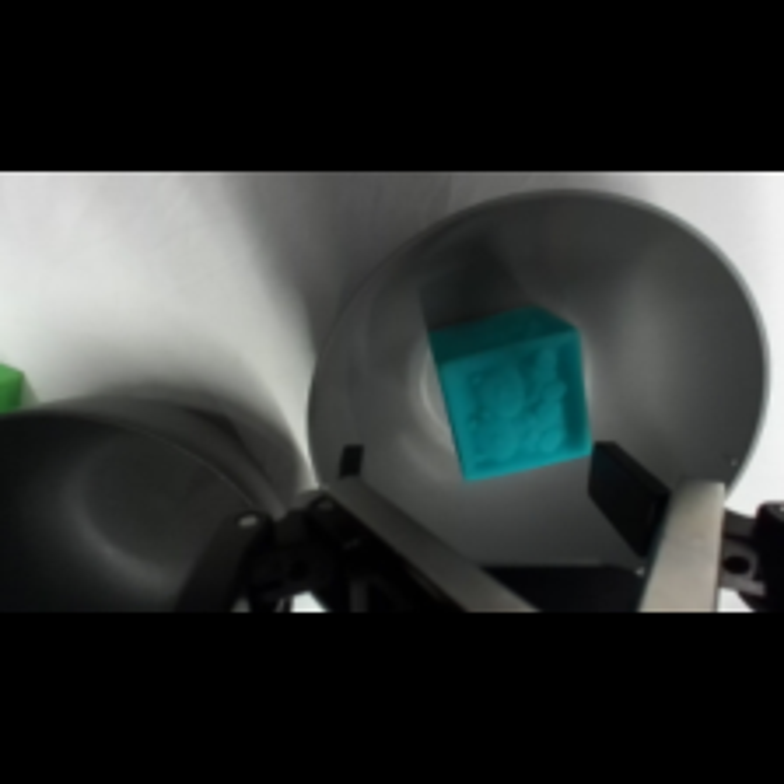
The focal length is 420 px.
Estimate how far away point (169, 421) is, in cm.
18.4
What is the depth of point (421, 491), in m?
0.222
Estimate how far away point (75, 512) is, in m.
0.245
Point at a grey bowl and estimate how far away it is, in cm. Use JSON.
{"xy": [684, 299], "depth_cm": 17.1}
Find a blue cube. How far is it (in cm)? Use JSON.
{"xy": [512, 393], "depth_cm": 17.1}
